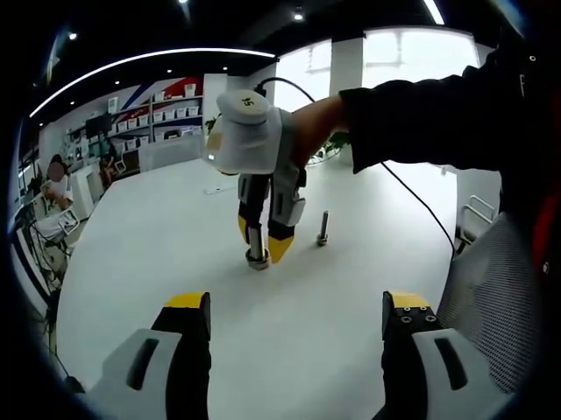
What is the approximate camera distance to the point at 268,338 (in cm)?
16.4

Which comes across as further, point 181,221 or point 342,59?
point 342,59

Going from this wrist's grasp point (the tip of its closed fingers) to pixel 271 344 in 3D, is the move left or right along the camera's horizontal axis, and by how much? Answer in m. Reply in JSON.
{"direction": "left", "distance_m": 0.024}

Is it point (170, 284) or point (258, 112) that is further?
point (170, 284)

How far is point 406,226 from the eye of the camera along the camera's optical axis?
15.12 inches

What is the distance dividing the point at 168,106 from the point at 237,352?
5.027 meters

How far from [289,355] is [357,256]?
195 millimetres

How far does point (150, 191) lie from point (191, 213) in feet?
0.998

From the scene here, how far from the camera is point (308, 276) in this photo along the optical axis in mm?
251

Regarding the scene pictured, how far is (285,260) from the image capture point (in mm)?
279

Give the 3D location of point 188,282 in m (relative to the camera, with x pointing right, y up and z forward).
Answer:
(-0.146, -0.097, 0.220)

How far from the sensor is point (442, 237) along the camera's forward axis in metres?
0.341

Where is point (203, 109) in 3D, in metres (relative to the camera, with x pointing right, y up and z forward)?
(-2.265, 2.699, 3.869)

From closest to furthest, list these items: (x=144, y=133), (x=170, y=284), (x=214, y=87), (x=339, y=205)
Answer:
1. (x=170, y=284)
2. (x=339, y=205)
3. (x=144, y=133)
4. (x=214, y=87)

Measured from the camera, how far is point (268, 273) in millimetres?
252

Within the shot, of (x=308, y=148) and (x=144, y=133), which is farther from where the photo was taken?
(x=144, y=133)

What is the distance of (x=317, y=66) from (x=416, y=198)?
3.325 meters

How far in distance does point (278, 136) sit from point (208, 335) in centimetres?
15.7

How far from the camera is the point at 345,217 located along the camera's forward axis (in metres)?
0.411

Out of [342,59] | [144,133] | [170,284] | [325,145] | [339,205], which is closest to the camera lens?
[170,284]

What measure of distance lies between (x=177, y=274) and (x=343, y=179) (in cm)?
61.4

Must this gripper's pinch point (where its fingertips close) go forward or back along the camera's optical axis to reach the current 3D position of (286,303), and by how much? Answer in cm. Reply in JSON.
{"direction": "forward", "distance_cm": 9.3}

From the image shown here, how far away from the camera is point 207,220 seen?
14.54 inches

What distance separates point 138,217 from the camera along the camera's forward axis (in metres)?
0.359

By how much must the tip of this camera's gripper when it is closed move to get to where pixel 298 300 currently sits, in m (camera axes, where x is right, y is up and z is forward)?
(0.006, -0.050, 0.097)

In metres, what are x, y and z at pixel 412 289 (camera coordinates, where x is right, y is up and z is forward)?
(0.183, -0.114, 0.219)

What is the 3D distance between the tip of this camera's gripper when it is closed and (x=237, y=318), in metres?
0.112
